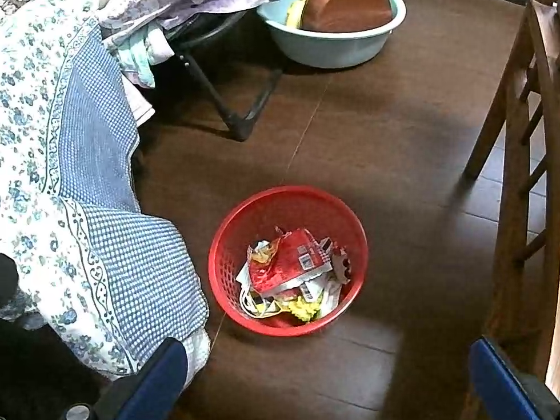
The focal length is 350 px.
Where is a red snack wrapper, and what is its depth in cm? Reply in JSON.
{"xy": [294, 258], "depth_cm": 46.3}
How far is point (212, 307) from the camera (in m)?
0.61
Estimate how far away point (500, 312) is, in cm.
28.1
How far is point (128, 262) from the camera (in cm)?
34.4
